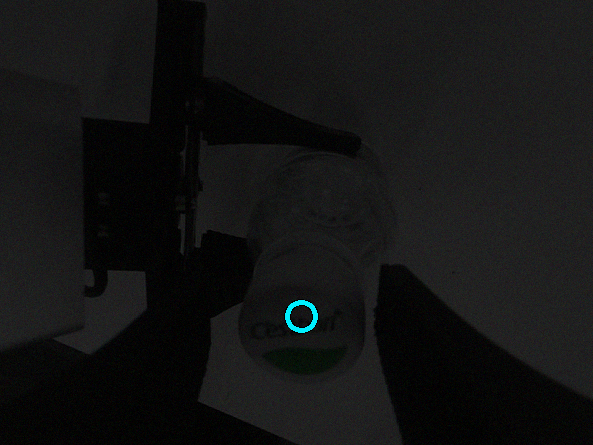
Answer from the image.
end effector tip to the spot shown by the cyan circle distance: 14 millimeters
